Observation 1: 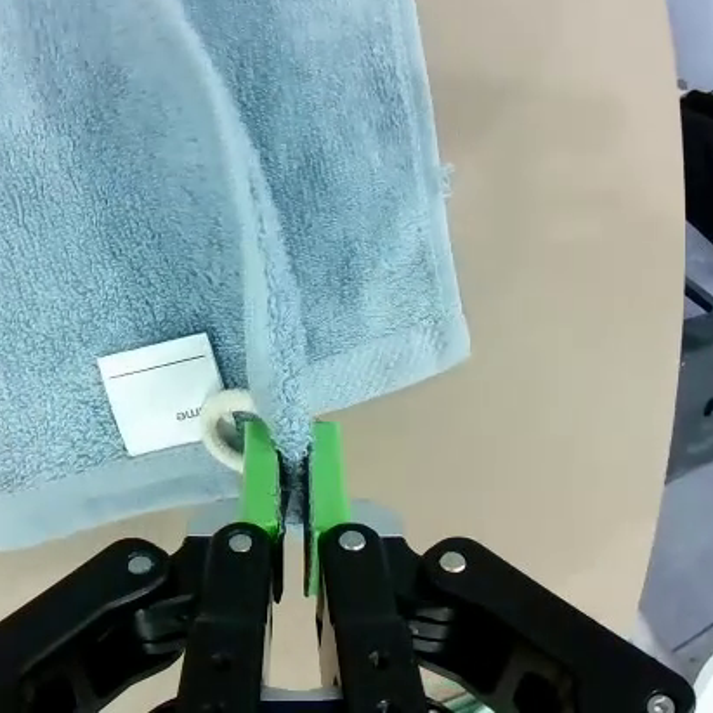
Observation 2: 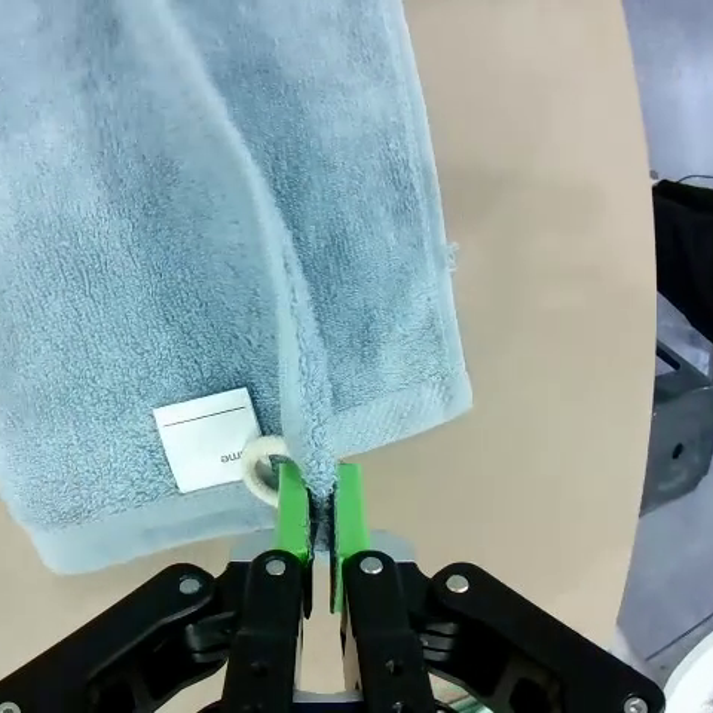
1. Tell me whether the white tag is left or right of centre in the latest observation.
left
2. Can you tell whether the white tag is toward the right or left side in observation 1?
left
